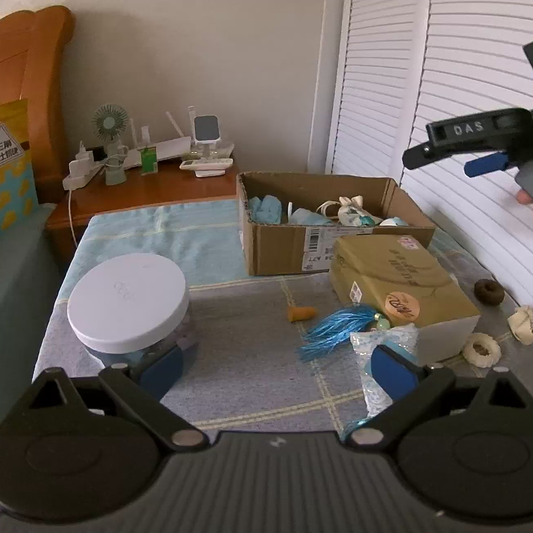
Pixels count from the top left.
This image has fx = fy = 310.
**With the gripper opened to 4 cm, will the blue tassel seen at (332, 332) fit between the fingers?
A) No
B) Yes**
B

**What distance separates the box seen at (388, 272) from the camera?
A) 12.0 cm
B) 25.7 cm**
B

